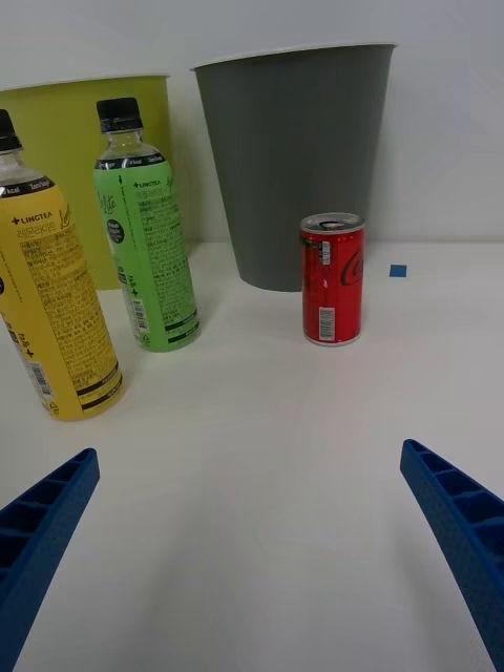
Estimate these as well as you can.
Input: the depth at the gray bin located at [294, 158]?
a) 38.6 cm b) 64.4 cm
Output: a
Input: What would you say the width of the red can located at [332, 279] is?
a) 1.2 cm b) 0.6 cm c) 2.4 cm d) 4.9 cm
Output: d
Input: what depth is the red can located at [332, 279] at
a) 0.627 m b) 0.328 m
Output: b
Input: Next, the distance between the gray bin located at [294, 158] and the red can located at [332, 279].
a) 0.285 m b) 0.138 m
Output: b
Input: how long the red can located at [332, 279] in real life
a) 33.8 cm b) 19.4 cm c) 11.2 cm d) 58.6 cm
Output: c
